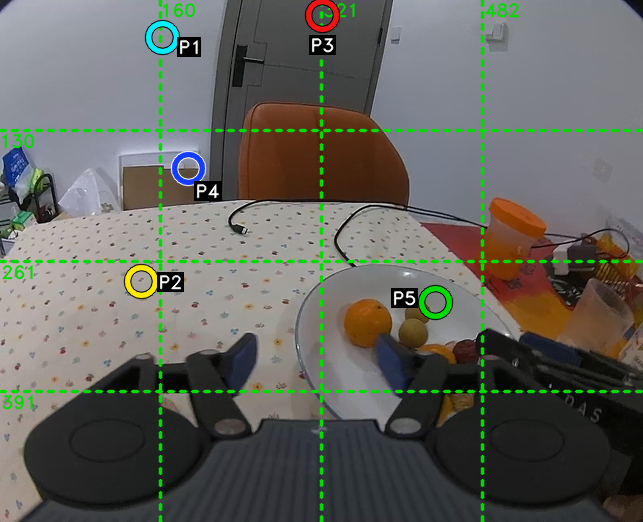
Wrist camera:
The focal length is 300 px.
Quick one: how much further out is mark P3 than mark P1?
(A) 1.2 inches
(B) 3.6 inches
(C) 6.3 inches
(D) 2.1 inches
(C) 6.3 inches
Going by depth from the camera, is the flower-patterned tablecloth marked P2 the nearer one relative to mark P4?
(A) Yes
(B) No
(A) Yes
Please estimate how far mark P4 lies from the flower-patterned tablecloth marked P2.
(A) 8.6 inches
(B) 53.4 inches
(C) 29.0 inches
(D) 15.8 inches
(B) 53.4 inches
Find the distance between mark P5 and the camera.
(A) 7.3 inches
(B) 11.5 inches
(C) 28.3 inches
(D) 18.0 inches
(B) 11.5 inches
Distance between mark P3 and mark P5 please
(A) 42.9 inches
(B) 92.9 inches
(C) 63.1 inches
(C) 63.1 inches
